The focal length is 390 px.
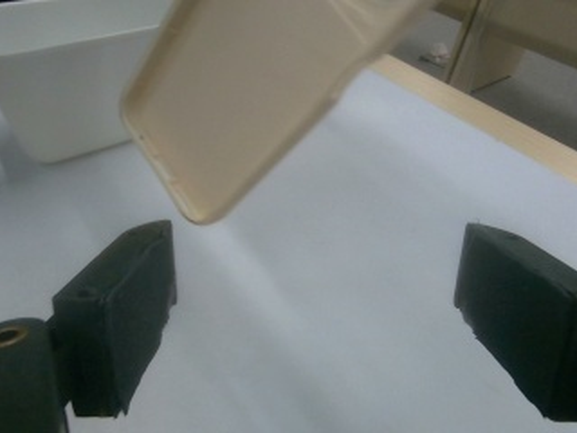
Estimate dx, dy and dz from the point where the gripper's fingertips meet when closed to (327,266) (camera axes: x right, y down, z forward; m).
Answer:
(0.019, 0.027, 0.152)

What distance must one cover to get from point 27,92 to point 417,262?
29.4 cm

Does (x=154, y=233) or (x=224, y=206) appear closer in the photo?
(x=154, y=233)

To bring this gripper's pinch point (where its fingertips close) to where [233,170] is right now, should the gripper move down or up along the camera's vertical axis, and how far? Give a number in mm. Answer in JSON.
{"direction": "up", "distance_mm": 27}

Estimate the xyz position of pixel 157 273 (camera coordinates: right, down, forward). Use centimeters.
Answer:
(-2.9, 1.2, 8.5)

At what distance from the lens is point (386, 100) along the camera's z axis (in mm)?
427

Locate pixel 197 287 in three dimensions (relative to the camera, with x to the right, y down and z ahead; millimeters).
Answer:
(-57, 45, 246)

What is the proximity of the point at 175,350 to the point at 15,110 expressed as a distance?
0.673 feet

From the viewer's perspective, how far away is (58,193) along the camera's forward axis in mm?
289

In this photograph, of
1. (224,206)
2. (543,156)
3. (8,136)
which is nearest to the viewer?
(224,206)

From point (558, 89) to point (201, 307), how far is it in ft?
8.05

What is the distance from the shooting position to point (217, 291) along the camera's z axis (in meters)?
0.24

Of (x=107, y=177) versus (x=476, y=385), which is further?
(x=107, y=177)

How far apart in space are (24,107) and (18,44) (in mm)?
102

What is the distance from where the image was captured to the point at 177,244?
0.27 meters

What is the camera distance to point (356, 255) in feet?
0.90

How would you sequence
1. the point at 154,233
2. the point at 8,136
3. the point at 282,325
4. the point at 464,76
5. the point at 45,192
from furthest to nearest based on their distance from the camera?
the point at 464,76, the point at 8,136, the point at 45,192, the point at 282,325, the point at 154,233

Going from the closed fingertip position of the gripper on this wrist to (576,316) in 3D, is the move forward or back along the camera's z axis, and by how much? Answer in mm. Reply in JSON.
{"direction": "back", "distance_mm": 53}

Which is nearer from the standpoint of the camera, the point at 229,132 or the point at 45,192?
the point at 229,132

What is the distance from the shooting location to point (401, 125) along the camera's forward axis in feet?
1.29

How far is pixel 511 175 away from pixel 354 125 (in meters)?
0.15

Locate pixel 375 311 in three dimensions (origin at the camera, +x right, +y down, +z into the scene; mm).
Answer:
(54, 59, 243)

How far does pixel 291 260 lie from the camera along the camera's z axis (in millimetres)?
266

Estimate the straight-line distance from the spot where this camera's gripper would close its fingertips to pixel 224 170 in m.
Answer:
0.07

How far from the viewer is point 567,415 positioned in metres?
0.07

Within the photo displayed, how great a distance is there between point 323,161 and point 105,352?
29.3cm

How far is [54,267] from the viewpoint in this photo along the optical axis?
246 millimetres
